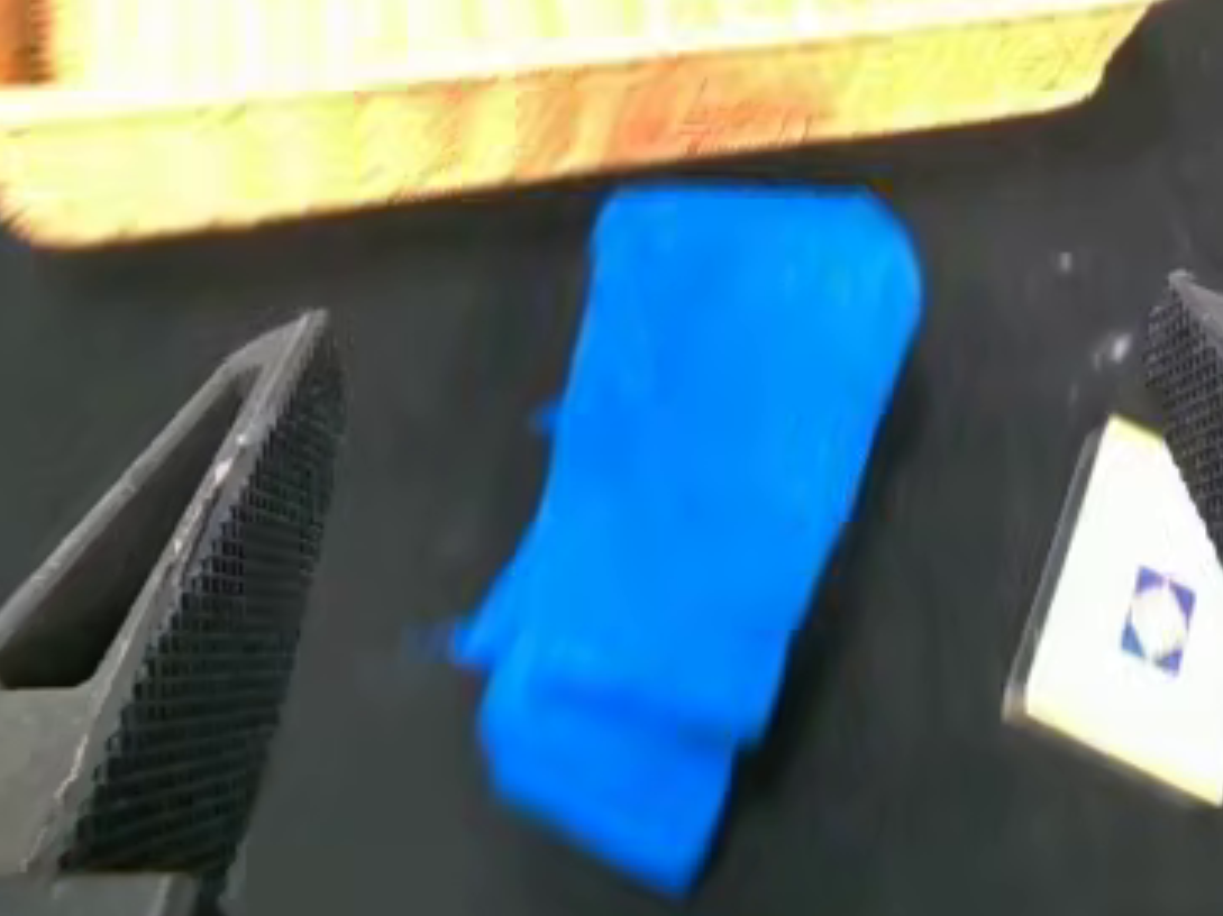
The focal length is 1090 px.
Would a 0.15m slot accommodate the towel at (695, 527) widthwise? Yes
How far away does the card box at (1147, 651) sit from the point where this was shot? About 0.312m
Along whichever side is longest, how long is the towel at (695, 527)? About 0.184m
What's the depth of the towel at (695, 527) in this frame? About 0.282m
